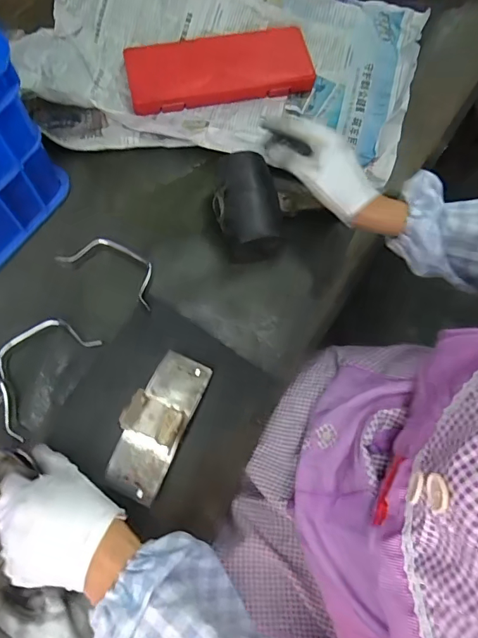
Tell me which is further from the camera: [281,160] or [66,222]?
[66,222]

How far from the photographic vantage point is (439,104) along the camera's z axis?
73.1 cm

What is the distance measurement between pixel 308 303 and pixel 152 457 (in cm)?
25.5

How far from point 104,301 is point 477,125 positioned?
1.39 meters

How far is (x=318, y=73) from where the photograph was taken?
63.8cm

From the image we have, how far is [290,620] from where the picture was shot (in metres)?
0.48

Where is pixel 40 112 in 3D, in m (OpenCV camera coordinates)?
(-0.270, -0.280, 0.577)

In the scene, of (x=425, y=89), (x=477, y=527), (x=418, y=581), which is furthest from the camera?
(x=425, y=89)

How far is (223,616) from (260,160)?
453mm

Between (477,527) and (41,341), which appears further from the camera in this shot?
(41,341)

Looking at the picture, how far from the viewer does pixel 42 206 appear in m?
0.52

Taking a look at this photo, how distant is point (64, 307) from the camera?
1.769 feet

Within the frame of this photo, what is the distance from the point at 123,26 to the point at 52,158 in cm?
23.1

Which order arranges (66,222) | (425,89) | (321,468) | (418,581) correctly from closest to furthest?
(418,581) → (321,468) → (66,222) → (425,89)

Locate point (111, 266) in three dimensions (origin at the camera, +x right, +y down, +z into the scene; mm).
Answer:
(-158, -66, 546)

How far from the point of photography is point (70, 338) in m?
0.49

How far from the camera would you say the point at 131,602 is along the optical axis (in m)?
0.33

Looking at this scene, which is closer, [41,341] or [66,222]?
[41,341]

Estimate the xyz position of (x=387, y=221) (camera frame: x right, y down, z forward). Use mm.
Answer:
(151, -100, 460)

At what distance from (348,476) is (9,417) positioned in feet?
1.11

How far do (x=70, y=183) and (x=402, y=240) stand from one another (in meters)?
0.40

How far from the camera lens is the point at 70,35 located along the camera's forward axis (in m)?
0.56

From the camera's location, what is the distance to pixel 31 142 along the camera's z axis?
17.45 inches
